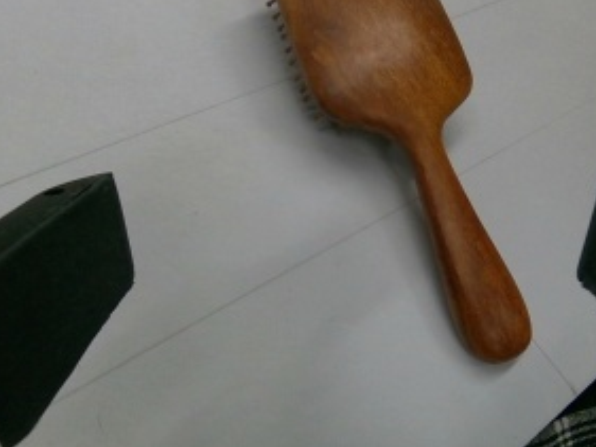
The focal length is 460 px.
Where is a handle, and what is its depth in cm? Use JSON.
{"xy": [486, 301], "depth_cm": 18.3}
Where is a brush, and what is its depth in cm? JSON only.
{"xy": [374, 49], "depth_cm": 20.5}
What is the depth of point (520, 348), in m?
0.183
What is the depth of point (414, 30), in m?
0.214
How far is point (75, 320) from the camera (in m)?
0.075
